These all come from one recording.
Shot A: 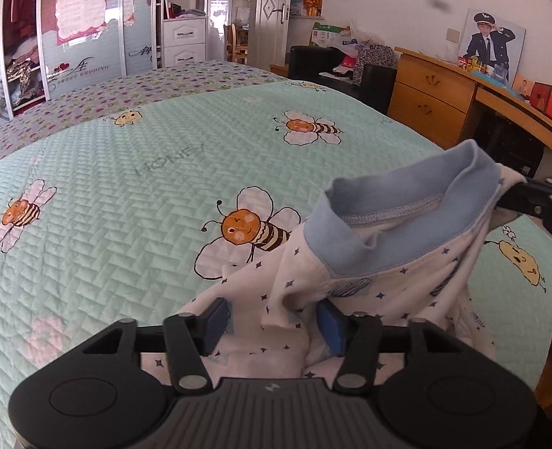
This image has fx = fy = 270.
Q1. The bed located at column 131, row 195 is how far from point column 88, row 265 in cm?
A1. 12.6

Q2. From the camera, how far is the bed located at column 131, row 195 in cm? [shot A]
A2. 32.8

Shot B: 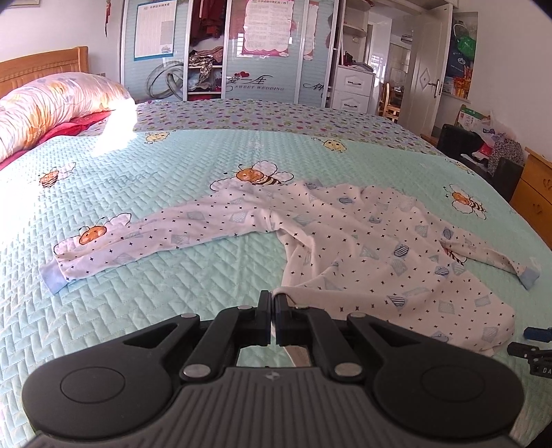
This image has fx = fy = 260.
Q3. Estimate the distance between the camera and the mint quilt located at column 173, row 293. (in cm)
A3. 27.3

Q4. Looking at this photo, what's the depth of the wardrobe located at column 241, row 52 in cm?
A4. 189.2

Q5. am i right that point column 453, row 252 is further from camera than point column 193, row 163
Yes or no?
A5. no

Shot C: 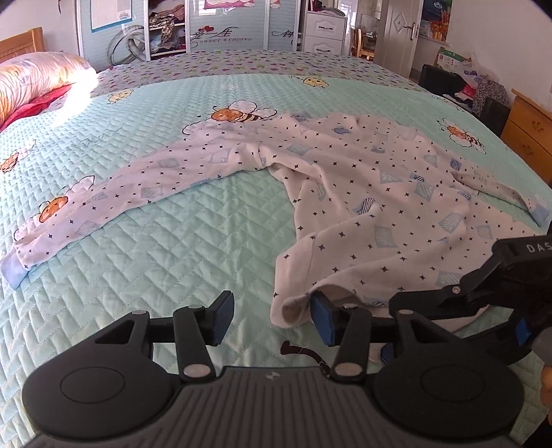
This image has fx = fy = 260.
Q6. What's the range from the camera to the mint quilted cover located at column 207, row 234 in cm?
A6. 22.9

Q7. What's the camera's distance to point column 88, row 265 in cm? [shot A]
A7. 23.3

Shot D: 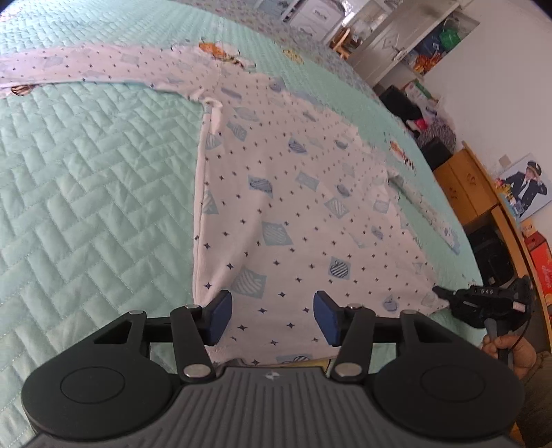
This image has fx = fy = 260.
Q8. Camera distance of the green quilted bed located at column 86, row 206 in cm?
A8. 14.0

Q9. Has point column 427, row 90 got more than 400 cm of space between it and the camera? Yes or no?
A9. no

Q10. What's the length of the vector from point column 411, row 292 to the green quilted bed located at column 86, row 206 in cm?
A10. 36.0

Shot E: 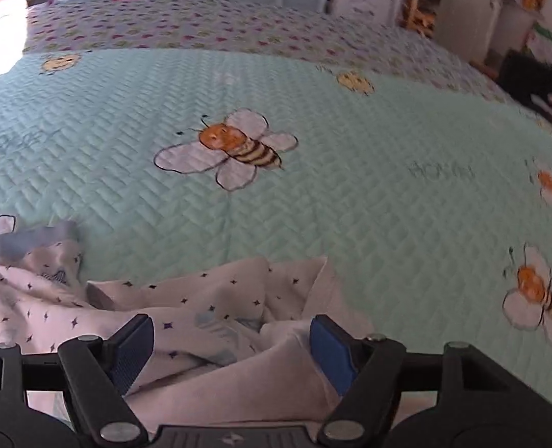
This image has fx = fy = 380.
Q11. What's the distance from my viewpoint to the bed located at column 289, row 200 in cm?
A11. 37.0

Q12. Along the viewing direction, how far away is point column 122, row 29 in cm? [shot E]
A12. 82.0

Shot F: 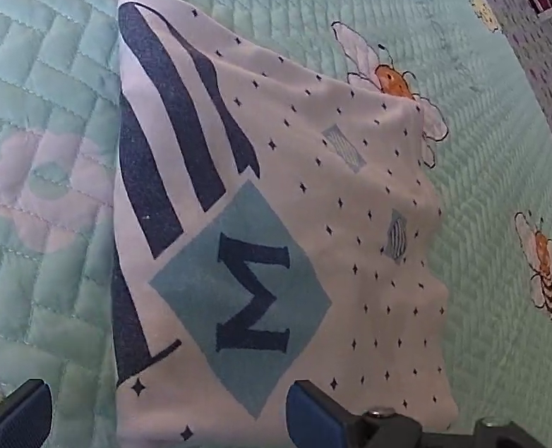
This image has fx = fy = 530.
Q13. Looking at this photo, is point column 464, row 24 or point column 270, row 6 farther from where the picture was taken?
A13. point column 464, row 24

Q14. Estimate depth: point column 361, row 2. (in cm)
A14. 38.5

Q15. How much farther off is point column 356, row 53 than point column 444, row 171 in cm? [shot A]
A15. 142.8

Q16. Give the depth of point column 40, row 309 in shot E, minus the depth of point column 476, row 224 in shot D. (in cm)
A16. -97.5

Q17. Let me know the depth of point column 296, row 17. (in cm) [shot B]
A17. 169.7

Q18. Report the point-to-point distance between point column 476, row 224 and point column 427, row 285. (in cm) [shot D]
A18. 130.6

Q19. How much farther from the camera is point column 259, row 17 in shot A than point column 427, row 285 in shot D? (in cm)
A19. 205.1

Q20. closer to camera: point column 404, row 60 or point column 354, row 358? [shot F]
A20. point column 354, row 358

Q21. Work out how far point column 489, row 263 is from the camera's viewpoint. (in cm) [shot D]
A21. 112.8

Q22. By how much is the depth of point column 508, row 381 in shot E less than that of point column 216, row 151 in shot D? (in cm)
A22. 16.0

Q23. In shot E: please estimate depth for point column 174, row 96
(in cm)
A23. 52.0

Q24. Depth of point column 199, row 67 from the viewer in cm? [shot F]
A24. 18.2

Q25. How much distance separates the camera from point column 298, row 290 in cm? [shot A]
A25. 12.7

